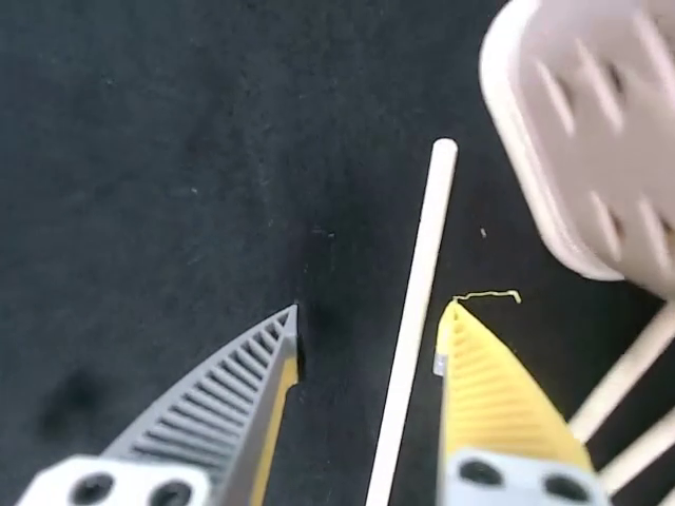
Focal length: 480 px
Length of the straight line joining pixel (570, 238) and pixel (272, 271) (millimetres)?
74 mm
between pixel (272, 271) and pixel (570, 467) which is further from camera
pixel (272, 271)
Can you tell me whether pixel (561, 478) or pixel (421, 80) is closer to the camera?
pixel (561, 478)
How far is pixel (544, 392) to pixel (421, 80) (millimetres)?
87 mm
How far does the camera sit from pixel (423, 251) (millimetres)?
122 mm
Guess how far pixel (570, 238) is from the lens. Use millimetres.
116 mm
